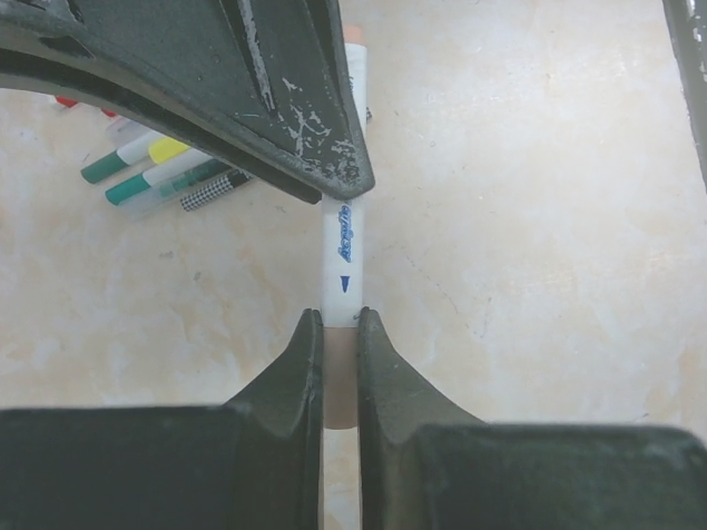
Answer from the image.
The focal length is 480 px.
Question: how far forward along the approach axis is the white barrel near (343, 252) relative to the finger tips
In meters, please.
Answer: 0.012

